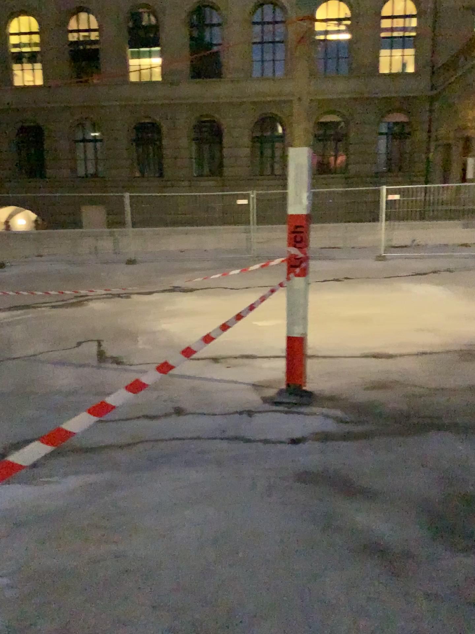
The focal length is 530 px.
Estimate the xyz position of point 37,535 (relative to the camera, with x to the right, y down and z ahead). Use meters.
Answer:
(-1.01, 1.13, 2.65)

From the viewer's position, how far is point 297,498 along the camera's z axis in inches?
113

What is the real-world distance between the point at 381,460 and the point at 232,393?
60.4 inches

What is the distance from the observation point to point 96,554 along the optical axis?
2475 millimetres

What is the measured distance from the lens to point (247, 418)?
13.1 feet

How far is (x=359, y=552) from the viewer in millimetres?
2406

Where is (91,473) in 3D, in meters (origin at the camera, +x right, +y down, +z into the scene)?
(-0.89, 1.00, 3.23)

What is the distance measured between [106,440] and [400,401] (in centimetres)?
229

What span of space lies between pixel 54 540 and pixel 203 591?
86cm

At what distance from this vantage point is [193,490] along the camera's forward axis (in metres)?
3.00

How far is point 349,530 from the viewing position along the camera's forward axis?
101 inches

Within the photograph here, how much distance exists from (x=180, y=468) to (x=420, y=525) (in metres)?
1.43

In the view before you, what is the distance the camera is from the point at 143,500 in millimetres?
2920

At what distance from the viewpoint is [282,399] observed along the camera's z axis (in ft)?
14.1

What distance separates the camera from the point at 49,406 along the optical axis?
172 inches

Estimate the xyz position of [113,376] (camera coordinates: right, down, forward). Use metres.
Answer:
(-1.14, 0.62, 4.90)

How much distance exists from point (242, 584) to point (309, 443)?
1416 mm
